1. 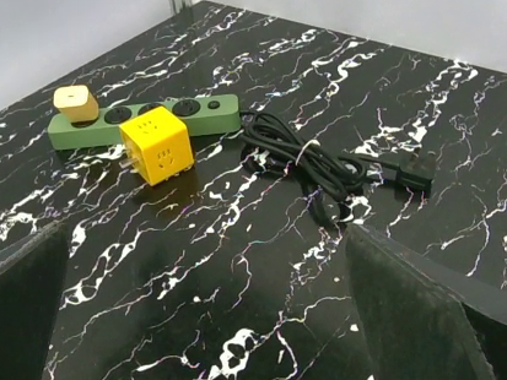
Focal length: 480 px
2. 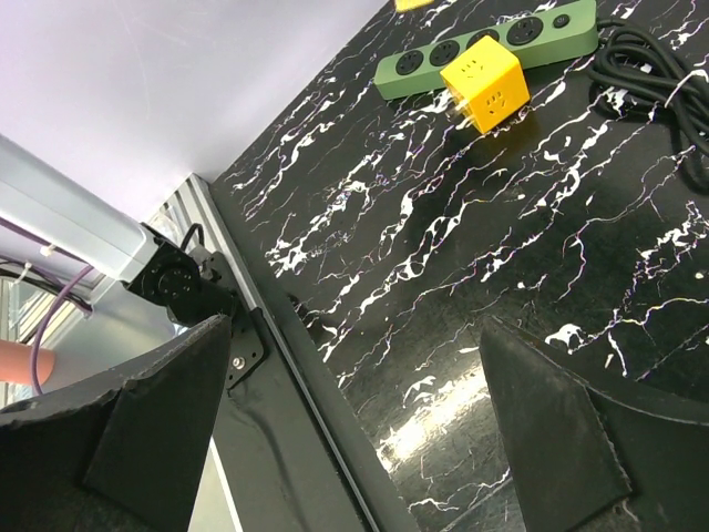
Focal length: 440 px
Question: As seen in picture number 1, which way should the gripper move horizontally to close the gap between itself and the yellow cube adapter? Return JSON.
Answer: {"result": "left"}

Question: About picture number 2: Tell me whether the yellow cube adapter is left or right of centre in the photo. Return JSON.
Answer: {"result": "right"}

